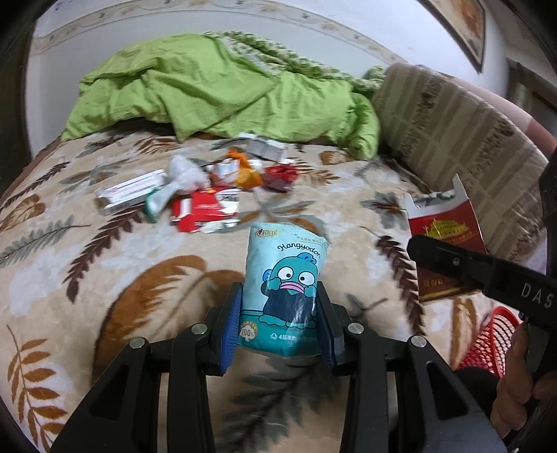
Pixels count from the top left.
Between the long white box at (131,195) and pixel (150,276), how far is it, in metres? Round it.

~0.14 metres

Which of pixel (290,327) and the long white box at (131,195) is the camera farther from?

the long white box at (131,195)

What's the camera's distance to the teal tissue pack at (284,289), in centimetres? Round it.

~10 centimetres

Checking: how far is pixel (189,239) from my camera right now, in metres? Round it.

~0.24 metres

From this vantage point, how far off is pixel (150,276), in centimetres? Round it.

~18 centimetres

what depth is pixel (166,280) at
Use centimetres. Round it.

~18 centimetres

